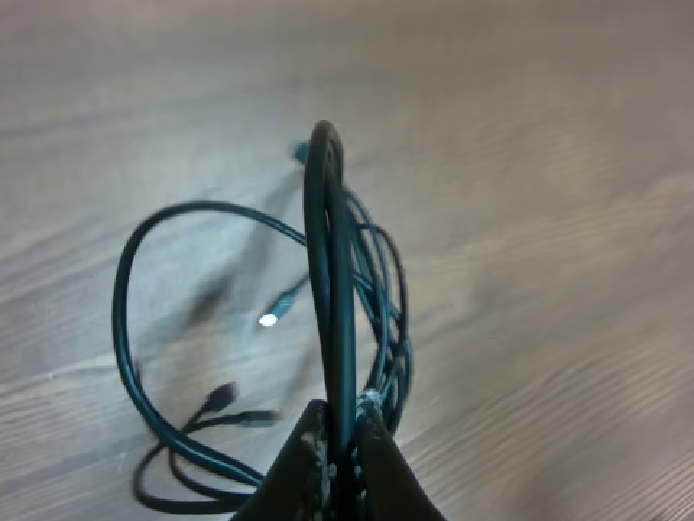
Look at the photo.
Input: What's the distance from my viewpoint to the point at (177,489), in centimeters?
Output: I'd say 40 cm.
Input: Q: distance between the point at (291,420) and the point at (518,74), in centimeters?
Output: Estimated: 47 cm.
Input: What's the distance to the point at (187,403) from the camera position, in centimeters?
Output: Roughly 41 cm from the viewpoint.
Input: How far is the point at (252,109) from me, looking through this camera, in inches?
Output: It's roughly 18 in from the lens.
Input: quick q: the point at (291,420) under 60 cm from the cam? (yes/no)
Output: Yes.
